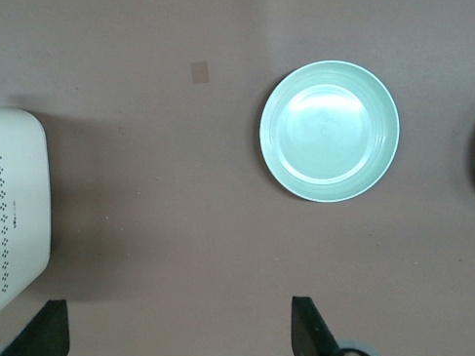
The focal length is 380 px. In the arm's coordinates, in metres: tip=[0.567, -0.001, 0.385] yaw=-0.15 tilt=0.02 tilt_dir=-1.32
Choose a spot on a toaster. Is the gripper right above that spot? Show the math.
Toaster: at (8, 209)
Spot straight below the gripper: (196, 177)
Error right in the picture ~ -0.205 m
Error up in the picture ~ -0.009 m
Picture right, in the arm's axes = (cos(yaw), sin(yaw)) = (cos(-0.15), sin(-0.15)) = (0.989, -0.149)
Picture up, in the arm's axes = (-sin(yaw), cos(yaw)) = (0.149, 0.989)
Move = error right * picture right + error up * picture up = -0.205 * (0.989, -0.149) + (-0.009) * (0.149, 0.989) = (-0.204, 0.022) m
New position = tip + move = (0.567, -0.001) + (-0.204, 0.022) = (0.363, 0.021) m
Length of the move = sqrt((-0.204)**2 + 0.022**2) = 0.205 m
Lined up (within 0.02 m)? 0.205 >= 0.02, so no
